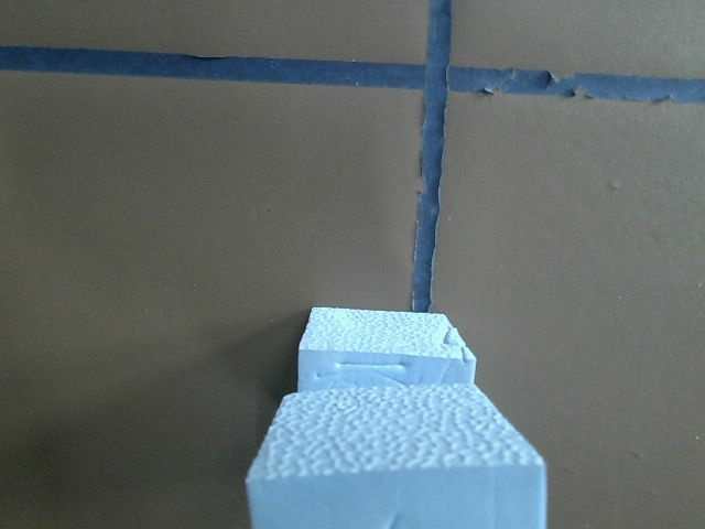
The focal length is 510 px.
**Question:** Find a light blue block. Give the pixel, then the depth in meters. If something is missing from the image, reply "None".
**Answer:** [391, 464], 0.108m

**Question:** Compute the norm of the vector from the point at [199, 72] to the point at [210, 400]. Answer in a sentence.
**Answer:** My estimate is 0.143m.

